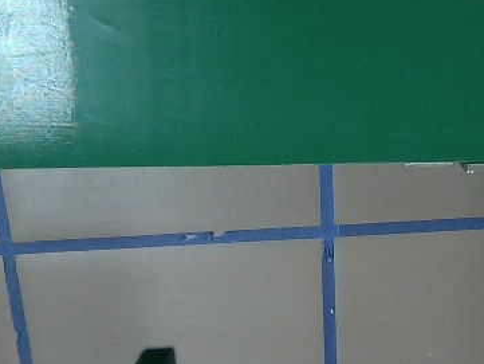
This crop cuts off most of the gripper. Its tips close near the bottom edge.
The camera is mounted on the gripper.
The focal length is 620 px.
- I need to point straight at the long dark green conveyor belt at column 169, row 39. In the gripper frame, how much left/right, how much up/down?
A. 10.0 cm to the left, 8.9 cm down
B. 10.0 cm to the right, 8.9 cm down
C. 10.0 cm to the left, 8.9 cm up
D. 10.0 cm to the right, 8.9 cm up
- C.
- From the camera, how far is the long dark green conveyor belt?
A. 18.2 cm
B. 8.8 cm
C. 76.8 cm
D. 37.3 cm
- D.
